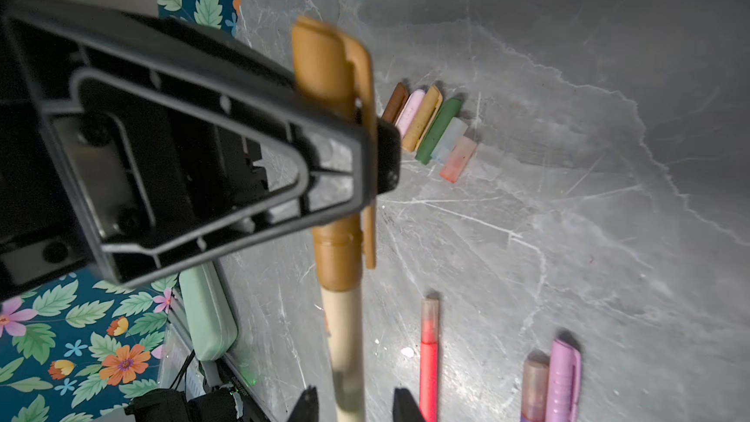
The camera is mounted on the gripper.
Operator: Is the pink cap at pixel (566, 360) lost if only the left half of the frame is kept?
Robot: Yes.
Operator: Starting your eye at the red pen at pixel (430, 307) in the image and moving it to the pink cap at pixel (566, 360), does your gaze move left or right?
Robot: Right.
